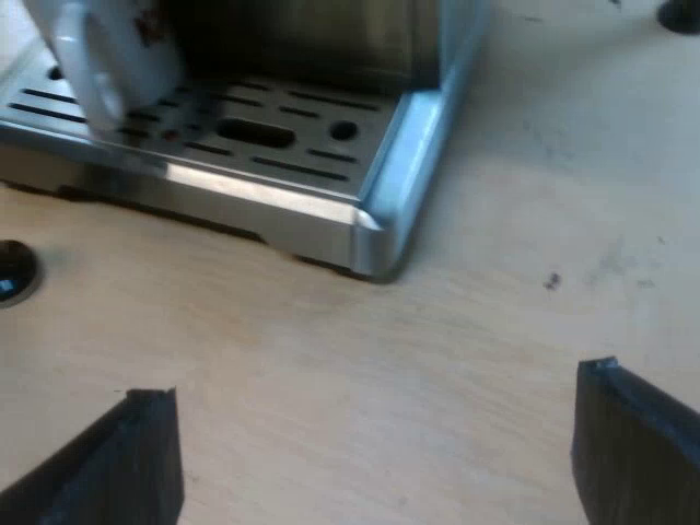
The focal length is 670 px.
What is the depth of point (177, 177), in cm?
42.9
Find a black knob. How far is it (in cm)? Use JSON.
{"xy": [20, 276], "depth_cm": 44.4}
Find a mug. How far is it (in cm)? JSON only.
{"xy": [113, 46], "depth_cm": 41.5}
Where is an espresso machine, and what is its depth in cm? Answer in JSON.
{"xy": [302, 133], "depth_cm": 43.7}
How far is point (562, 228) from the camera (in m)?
0.450
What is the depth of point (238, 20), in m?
0.473
